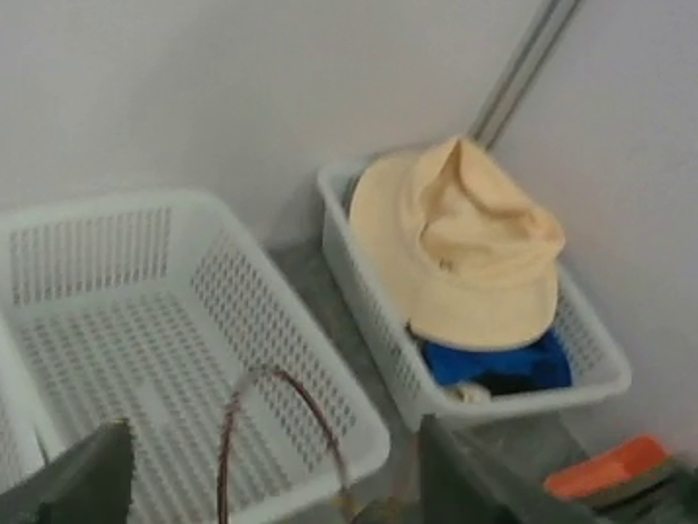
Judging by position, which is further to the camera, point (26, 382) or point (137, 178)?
point (137, 178)

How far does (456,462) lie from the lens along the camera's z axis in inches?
4.57

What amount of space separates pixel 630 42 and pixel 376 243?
32.8 centimetres

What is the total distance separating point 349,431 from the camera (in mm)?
659

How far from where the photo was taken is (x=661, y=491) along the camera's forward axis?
0.846 feet

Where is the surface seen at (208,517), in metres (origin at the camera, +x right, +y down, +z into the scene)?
(-0.120, 0.217, 0.627)

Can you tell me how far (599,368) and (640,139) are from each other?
0.793 feet

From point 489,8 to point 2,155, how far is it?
0.515 metres

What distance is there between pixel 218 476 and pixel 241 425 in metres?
0.063

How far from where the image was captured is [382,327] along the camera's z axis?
775 millimetres

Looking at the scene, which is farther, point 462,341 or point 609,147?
point 609,147

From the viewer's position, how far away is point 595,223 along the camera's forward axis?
88.7cm

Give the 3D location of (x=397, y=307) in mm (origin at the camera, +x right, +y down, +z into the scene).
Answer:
(49, 49, 796)

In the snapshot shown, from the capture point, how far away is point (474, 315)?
2.579 ft

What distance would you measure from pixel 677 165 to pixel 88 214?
0.579 metres

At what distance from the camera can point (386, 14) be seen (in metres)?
0.778

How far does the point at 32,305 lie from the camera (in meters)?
0.708

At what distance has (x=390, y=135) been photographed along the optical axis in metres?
0.914

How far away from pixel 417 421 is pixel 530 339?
0.153 metres

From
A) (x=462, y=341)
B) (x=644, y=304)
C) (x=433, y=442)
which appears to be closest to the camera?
(x=433, y=442)

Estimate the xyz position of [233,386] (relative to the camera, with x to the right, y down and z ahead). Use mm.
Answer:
(-113, 122, 737)

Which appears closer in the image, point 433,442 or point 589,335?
point 433,442

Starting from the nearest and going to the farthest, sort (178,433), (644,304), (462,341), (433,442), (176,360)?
(433,442) < (178,433) < (176,360) < (462,341) < (644,304)
